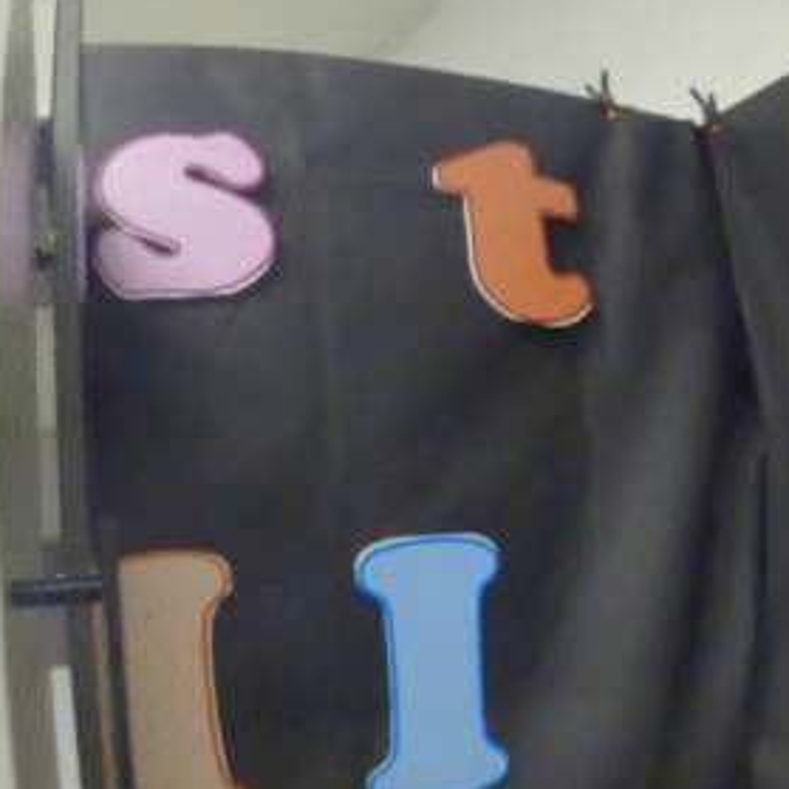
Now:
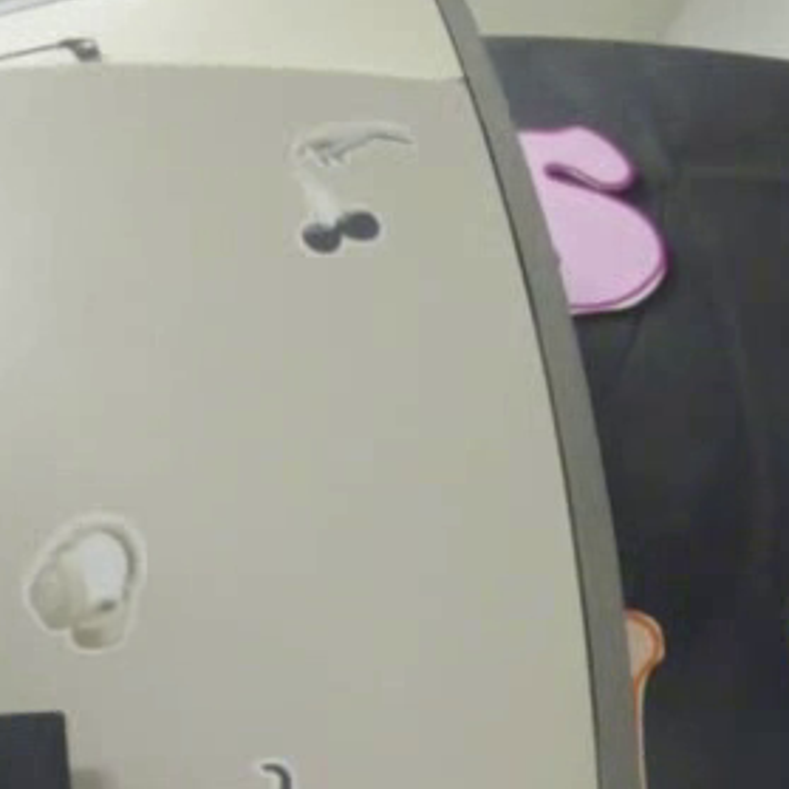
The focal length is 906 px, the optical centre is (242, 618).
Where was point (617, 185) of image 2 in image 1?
[248, 185]
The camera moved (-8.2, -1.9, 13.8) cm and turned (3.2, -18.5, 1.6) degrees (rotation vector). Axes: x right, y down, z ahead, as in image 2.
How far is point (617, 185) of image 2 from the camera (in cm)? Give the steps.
Same point in image 1: (248, 185)
Lens distortion: too large to triangulate
Depth: about 71.2 cm
